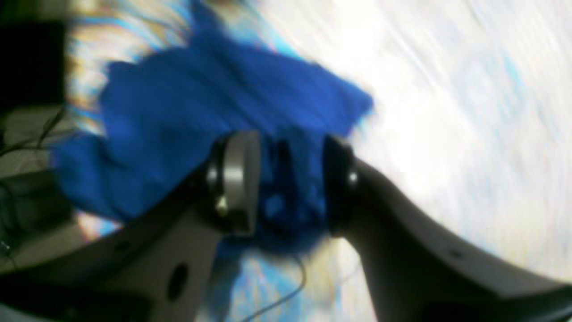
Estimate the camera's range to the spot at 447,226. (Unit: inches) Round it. 11 in
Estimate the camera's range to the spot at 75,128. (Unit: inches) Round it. 8 in
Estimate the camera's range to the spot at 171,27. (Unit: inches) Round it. 8 in
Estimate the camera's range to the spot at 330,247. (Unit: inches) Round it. 10 in
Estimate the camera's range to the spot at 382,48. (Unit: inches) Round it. 9 in
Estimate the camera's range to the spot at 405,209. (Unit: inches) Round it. 3 in
